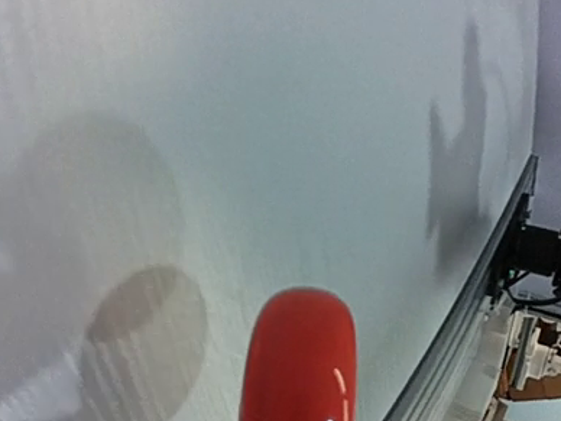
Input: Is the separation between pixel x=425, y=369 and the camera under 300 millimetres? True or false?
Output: False.
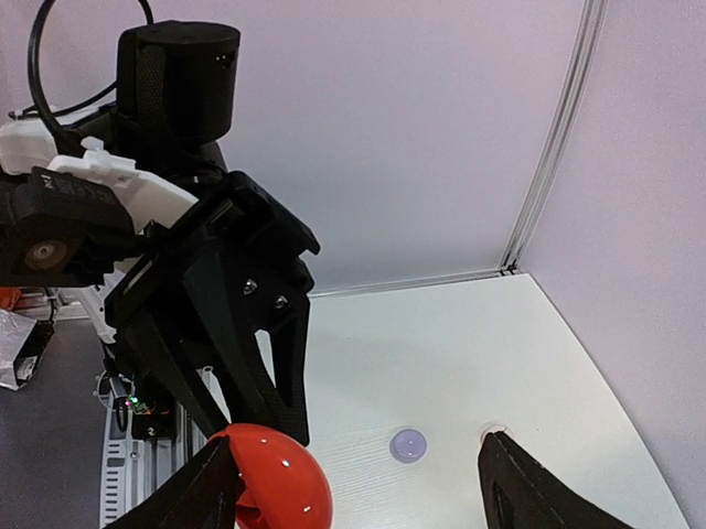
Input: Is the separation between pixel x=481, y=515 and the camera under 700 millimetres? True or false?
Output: True.
